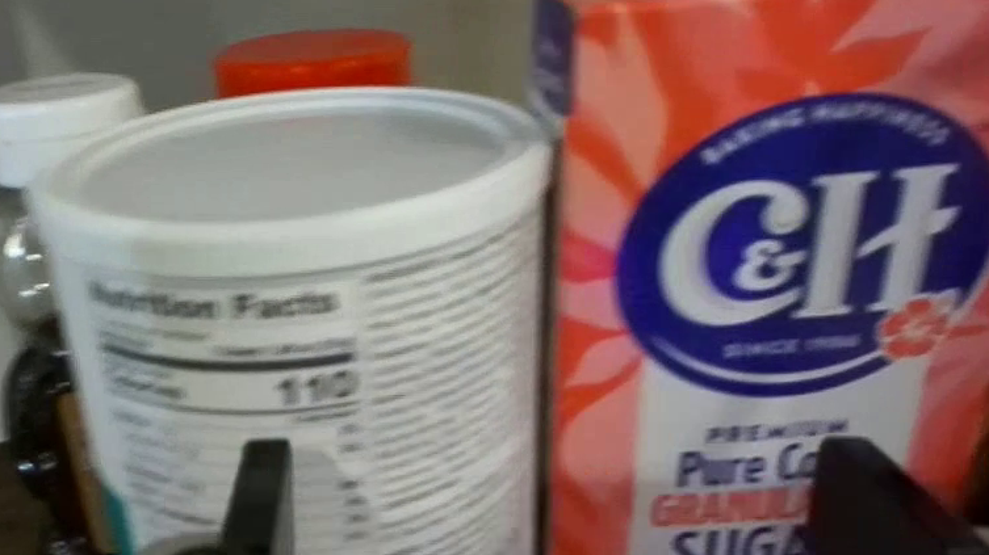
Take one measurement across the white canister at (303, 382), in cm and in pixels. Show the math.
Physical span ≈ 9.1 cm
Endpoints: (72, 374), (537, 392)
Span in the image = √((537 − 72)² + (392 − 374)²) = 465 px
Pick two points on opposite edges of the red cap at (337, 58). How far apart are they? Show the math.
Physical span ≈ 5.3 cm
Endpoints: (214, 67), (410, 54)
Span in the image = √((410 − 214)² + (67 − 54)²) = 196 px
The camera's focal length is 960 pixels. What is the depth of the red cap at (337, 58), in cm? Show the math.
Distance = focal length × physical span / span in the image = 960 × 5.3 / 196 = 26.0 cm
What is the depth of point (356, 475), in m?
0.17
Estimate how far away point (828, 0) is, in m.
0.17
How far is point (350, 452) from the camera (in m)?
0.17
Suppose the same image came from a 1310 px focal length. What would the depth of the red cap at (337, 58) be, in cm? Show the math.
Distance = focal length × physical span / span in the image = 1310 × 5.3 / 196 = 35.4 cm
